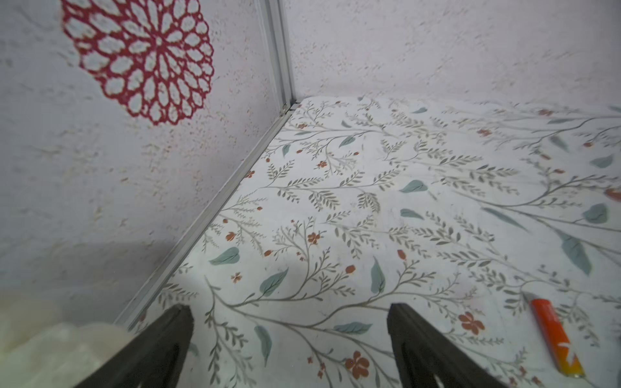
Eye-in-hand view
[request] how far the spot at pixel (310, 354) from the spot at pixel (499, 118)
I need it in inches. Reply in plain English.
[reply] From the spot at pixel (310, 354) to the spot at pixel (499, 118) it is 14.8 inches.
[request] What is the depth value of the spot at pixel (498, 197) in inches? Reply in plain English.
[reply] The z-distance from the camera to the spot at pixel (498, 197) is 8.8 inches.
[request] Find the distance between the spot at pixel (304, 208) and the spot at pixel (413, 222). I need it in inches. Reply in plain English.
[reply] A string stretched from the spot at pixel (304, 208) to the spot at pixel (413, 222) would measure 4.5 inches.
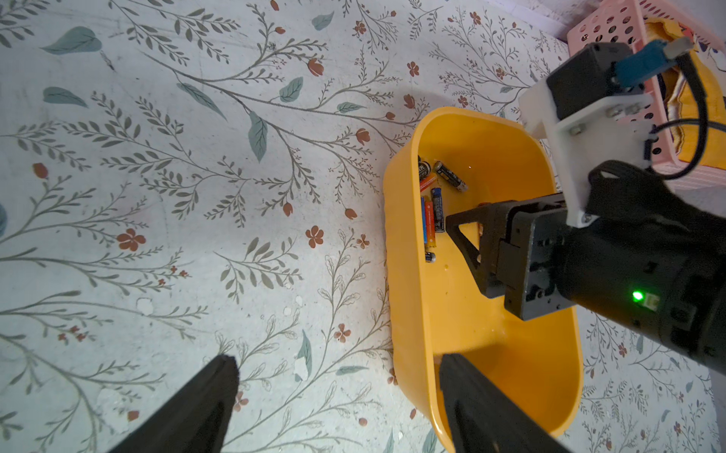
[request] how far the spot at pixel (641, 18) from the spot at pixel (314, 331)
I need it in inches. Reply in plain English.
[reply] From the spot at pixel (641, 18) to the spot at pixel (314, 331) it is 22.2 inches.
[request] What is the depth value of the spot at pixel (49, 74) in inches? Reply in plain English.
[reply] The z-distance from the camera to the spot at pixel (49, 74) is 6.5 inches.
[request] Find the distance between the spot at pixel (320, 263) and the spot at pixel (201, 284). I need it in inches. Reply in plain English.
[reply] A string stretched from the spot at pixel (320, 263) to the spot at pixel (201, 284) would measure 3.4 inches.
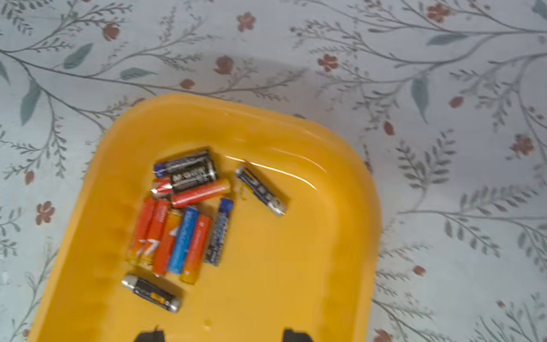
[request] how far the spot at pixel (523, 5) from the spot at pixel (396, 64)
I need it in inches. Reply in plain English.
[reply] From the spot at pixel (523, 5) to the spot at pixel (396, 64) it is 4.1 inches.
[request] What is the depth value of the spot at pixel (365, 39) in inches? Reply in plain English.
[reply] The z-distance from the camera to the spot at pixel (365, 39) is 11.7 inches.
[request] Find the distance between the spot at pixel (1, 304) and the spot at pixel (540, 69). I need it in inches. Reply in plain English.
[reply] A string stretched from the spot at pixel (1, 304) to the spot at pixel (540, 69) would measure 16.7 inches.
